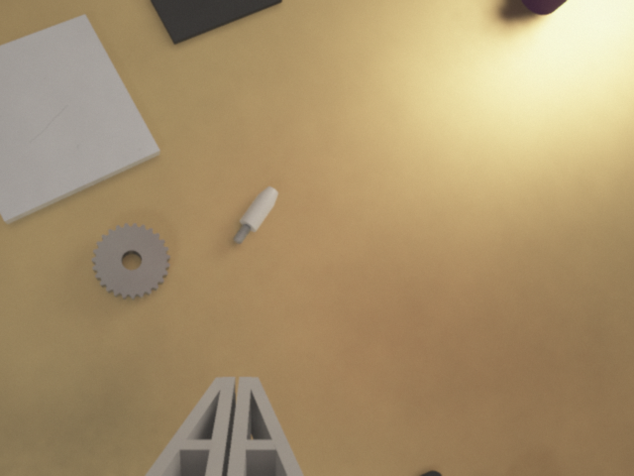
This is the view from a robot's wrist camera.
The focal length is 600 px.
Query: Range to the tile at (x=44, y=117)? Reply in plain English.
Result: Close to 0.304 m.
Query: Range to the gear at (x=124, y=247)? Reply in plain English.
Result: Close to 0.299 m.
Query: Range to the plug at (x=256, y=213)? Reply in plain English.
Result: Close to 0.323 m.
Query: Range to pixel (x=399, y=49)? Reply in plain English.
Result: Close to 0.379 m.
